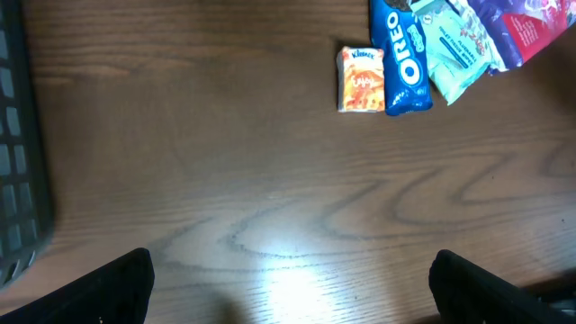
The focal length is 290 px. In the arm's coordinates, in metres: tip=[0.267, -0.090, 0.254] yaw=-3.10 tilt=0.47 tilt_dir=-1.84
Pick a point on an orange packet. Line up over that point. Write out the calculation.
Orange packet: pixel (361, 66)
Where the gripper would land: (256, 187)
Gap right in the picture ≈ 0.117 m
Gap up in the picture ≈ 0.143 m
Picture right, in the arm's axes = (cos(yaw), sin(yaw)) = (cos(-3.10), sin(-3.10)) = (-0.999, -0.042)
Picture up, in the arm's axes = (-sin(yaw), cos(yaw)) = (0.042, -0.999)
Move = gap right * picture right + gap up * picture up = 0.117 * (-0.999, -0.042) + 0.143 * (0.042, -0.999) = (-0.111, -0.148) m
New position = tip + move = (0.267, -0.090) + (-0.111, -0.148) = (0.156, -0.238) m
Length of the move = sqrt((-0.111)^2 + (-0.148)^2) = 0.185 m
Already lined up (within 0.02 m)? 0.185 >= 0.02, so no
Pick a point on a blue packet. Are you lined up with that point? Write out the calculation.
Blue packet: pixel (397, 31)
Where the gripper would land: (256, 187)
Gap right in the picture ≈ 0.161 m
Gap up in the picture ≈ 0.184 m
Picture right, in the arm's axes = (cos(yaw), sin(yaw)) = (cos(-3.10), sin(-3.10)) = (-0.999, -0.042)
Picture up, in the arm's axes = (-sin(yaw), cos(yaw)) = (0.042, -0.999)
Move = gap right * picture right + gap up * picture up = 0.161 * (-0.999, -0.042) + 0.184 * (0.042, -0.999) = (-0.153, -0.191) m
New position = tip + move = (0.267, -0.090) + (-0.153, -0.191) = (0.114, -0.281) m
Length of the move = sqrt((-0.153)^2 + (-0.191)^2) = 0.245 m
Lined up (within 0.02 m)? 0.245 >= 0.02, so no
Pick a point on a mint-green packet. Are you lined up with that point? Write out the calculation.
Mint-green packet: pixel (461, 53)
Where the gripper would land: (256, 187)
Gap right in the picture ≈ 0.239 m
Gap up in the picture ≈ 0.163 m
Picture right, in the arm's axes = (cos(yaw), sin(yaw)) = (cos(-3.10), sin(-3.10)) = (-0.999, -0.042)
Picture up, in the arm's axes = (-sin(yaw), cos(yaw)) = (0.042, -0.999)
Move = gap right * picture right + gap up * picture up = 0.239 * (-0.999, -0.042) + 0.163 * (0.042, -0.999) = (-0.232, -0.173) m
New position = tip + move = (0.267, -0.090) + (-0.232, -0.173) = (0.035, -0.263) m
Length of the move = sqrt((-0.232)^2 + (-0.173)^2) = 0.289 m
Lined up (within 0.02 m)? 0.289 >= 0.02, so no
